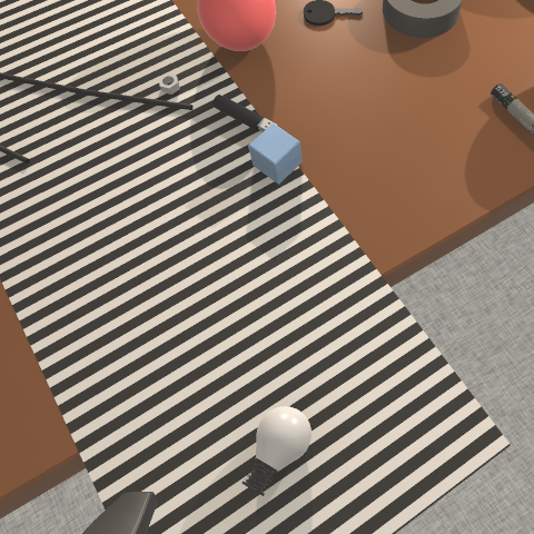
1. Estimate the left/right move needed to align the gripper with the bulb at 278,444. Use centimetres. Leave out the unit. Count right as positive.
-4.1
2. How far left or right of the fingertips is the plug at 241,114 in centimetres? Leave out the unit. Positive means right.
-8.3
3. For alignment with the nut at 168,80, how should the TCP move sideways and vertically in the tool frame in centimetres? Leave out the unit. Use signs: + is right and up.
(-14.2, +2.9)
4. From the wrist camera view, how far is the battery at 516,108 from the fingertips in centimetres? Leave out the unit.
34.1
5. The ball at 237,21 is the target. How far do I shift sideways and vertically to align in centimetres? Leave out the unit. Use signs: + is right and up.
(-8.5, +7.0)
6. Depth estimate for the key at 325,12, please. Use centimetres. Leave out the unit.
44.7
